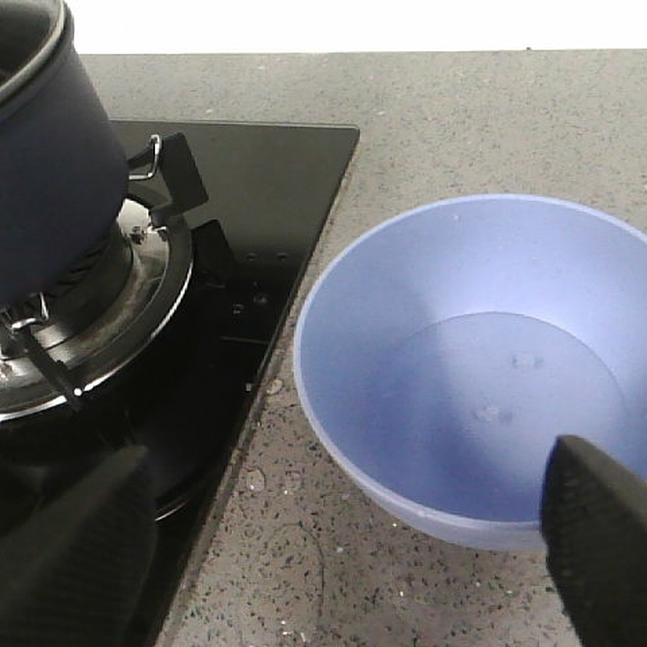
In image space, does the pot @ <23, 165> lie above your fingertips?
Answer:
Yes.
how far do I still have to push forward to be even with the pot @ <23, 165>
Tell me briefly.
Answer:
To be level with the pot @ <23, 165>, the gripper must still advance 0.17 meters.
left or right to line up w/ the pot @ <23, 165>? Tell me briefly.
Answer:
Relative to the end effector, the pot @ <23, 165> falls on the left.
